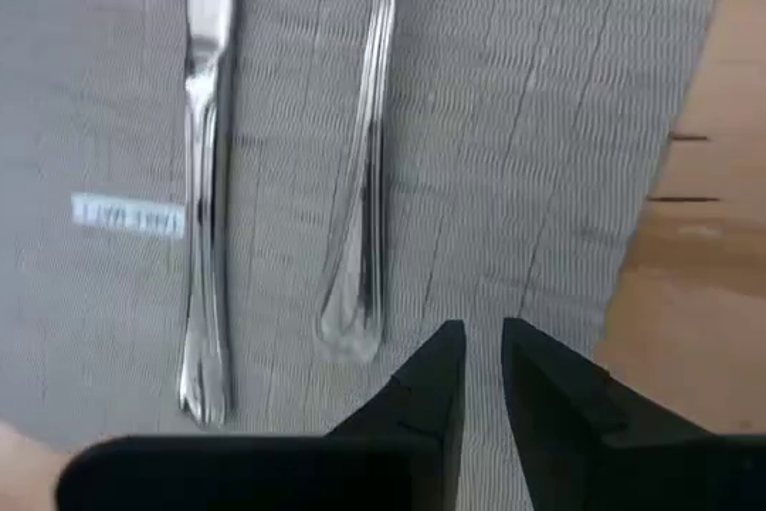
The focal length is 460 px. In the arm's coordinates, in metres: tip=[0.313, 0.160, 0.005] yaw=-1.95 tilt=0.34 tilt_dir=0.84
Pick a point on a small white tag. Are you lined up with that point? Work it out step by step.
Small white tag: at (128, 216)
Where the gripper would land: (489, 323)
Error right in the image ≈ -0.116 m
Error up in the image ≈ 0.023 m
Image right, in the arm's axes = (cos(yaw), sin(yaw)) = (cos(-1.95), sin(-1.95)) = (-0.370, -0.929)
Image up, in the arm's axes = (-sin(yaw), cos(yaw)) = (0.929, -0.370)
Move = error right · image right + error up · image up = -0.116 · (-0.370, -0.929) + 0.023 · (0.929, -0.370) = (0.064, 0.099) m
Target = tip + move = (0.313, 0.160) + (0.064, 0.099) = (0.377, 0.259) m
Distance to move = √(0.064² + 0.099²) = 0.118 m
Lined up (within 0.02 m)? 0.118 ≥ 0.02, so no
